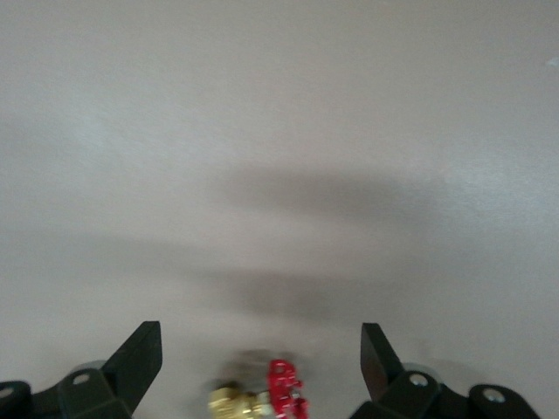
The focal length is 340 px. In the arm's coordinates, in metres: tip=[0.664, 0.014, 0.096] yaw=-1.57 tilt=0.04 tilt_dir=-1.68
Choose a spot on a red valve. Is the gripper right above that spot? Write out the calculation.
Red valve: at (288, 403)
Going straight down, the gripper lands at: (263, 280)
Offset right in the image ~ 0.016 m
Offset up in the image ~ -0.077 m
Image right, in the arm's axes = (cos(yaw), sin(yaw)) = (cos(-1.57), sin(-1.57)) = (0.001, -1.000)
Image up, in the arm's axes = (-sin(yaw), cos(yaw)) = (1.000, 0.001)
Move = offset right * image right + offset up * image up = 0.016 * (0.001, -1.000) + (-0.077) * (1.000, 0.001) = (-0.077, -0.016) m
Target = tip + move = (0.664, 0.014) + (-0.077, -0.016) = (0.587, -0.002) m
Length of the move = sqrt((-0.077)**2 + (-0.016)**2) = 0.079 m
Lined up (within 0.02 m)? 0.079 >= 0.02, so no
